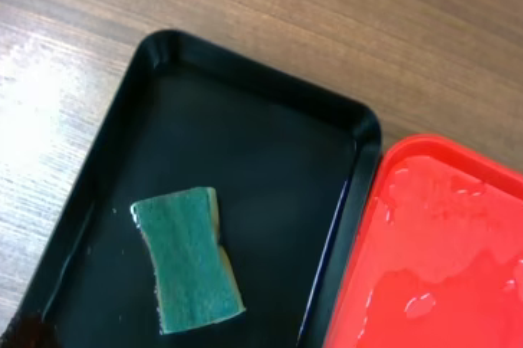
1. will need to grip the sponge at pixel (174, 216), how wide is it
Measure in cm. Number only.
4.6
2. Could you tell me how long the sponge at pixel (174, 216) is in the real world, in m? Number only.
0.089
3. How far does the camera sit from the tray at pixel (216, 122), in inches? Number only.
14.2
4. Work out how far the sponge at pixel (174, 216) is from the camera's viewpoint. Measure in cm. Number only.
31.2
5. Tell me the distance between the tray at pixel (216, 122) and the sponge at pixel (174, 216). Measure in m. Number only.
0.086
